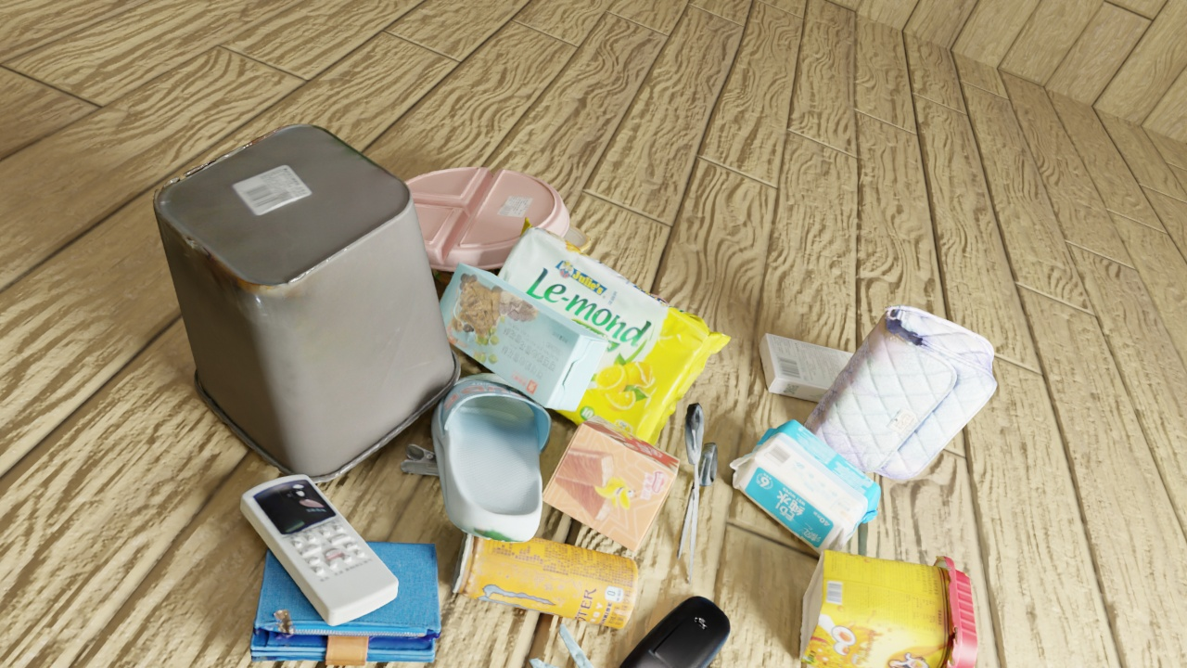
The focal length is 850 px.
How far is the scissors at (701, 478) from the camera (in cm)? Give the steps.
Opposite edges: (700, 404), (688, 581)
Physical size parallel to the image plane ≈ 17.1 cm
Size in the image = √((700 - 688)² + (581 - 404)²) = 177 px
Distance from the camera = focal length × physical size / size in the image = 850 × 17.1 / 177 = 82.1 cm
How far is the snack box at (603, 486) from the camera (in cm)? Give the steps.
Opposite edges: (562, 455), (661, 508)
Physical size parallel to the image plane ≈ 10.1 cm
Size in the image = √((661 - 562)² + (508 - 455)²) = 112 px
Distance from the camera = focal length × physical size / size in the image = 850 × 10.1 / 112 = 76.7 cm
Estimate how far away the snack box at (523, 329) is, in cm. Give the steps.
Opposite edges: (441, 297), (590, 383)
Physical size parallel to the image plane ≈ 16.4 cm
Size in the image = √((590 - 441)² + (383 - 297)²) = 172 px
Distance from the camera = focal length × physical size / size in the image = 850 × 16.4 / 172 = 81.0 cm
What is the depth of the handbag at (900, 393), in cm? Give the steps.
Opposite edges: (961, 326), (856, 467)
Physical size parallel to the image plane ≈ 18.9 cm
Size in the image = √((961 - 856)² + (467 - 326)²) = 176 px
Distance from the camera = focal length × physical size / size in the image = 850 × 18.9 / 176 = 91.3 cm
